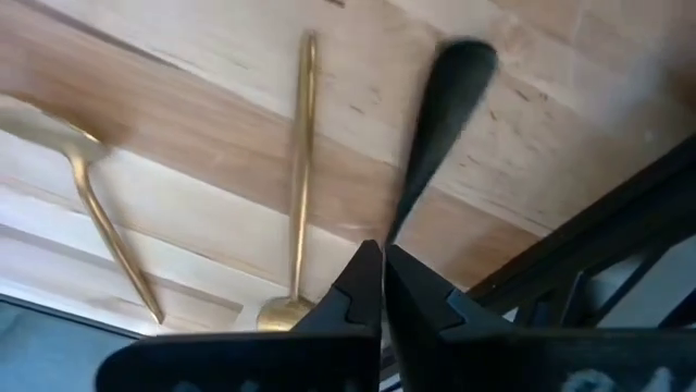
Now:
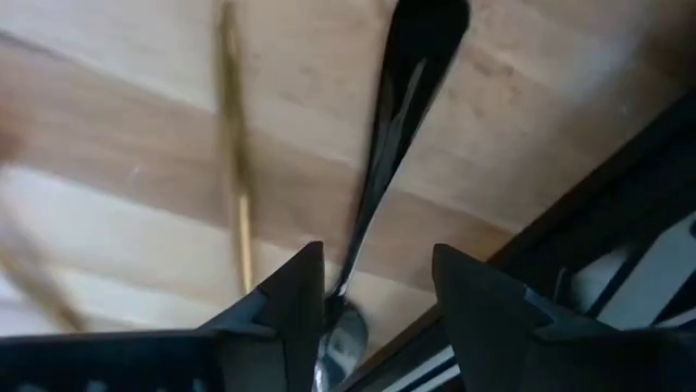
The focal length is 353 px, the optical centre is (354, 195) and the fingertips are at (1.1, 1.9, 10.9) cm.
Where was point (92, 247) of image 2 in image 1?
[173, 221]
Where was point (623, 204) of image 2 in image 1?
[640, 219]
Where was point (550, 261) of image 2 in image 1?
[570, 265]
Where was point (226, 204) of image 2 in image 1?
[289, 192]
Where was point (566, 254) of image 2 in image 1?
[583, 259]
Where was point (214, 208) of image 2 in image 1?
[278, 195]
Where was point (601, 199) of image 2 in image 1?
[621, 214]
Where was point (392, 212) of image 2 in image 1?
[428, 210]
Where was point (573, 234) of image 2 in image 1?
[593, 242]
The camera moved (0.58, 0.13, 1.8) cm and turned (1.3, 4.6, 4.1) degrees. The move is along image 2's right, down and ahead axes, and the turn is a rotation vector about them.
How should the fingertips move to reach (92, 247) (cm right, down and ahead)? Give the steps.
Same point in image 1: (173, 221)
Lens distortion: small
Without the rotation = (173, 221) rotated by (-1.3, -4.6, -4.1) degrees = (138, 245)
Parallax in x = 138 - 92 = 46 px
Pixels from centre = 138 - 354 = -216 px
Depth = (focal length * move right - pixels from centre * move ahead) / parallax = (353 * 0.58 - (-216) * 1.8) / 46 = (204.74 - (-388.8)) / 46 = 593.54 / 46 = 12.9 cm
Right of the camera = (x - centre x) * depth / focal length = (92 - 354) * 12.9 / 353 = -9.6 cm
Down from the camera = (y - centre y) * depth / focal length = (247 - 195) * 12.9 / 353 = 1.9 cm
Offset = (right, down, depth) - fingertips = (-9.6, 1.9, 12.9) - (1.1, 1.9, 10.9) = (-10.7, 0.0, 2.0) cm
Between the fingers? no
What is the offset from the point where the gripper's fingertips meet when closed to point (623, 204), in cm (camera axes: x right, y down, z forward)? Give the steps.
Same point in image 1: (640, 219)
Lens distortion: small
Without the rotation = (640, 219) rotated by (-1.3, -4.6, -4.1) degrees = (597, 207)
Parallax in x = 597 - 623 = -26 px
Pixels from centre = 597 - 354 = 243 px
Depth = (focal length * move right - pixels from centre * move ahead) / parallax = (353 * 0.58 - 243 * 1.8) / (-26) = (204.74 - 437.4) / (-26) = -232.66 / (-26) = 8.9 cm
Right of the camera = (x - centre x) * depth / focal length = (623 - 354) * 8.9 / 353 = 6.8 cm
Down from the camera = (y - centre y) * depth / focal length = (204 - 195) * 8.9 / 353 = 0.2 cm
Offset = (right, down, depth) - fingertips = (6.8, 0.2, 8.9) - (1.1, 1.9, 10.9) = (5.7, -1.7, -2.0) cm
Between the fingers? no
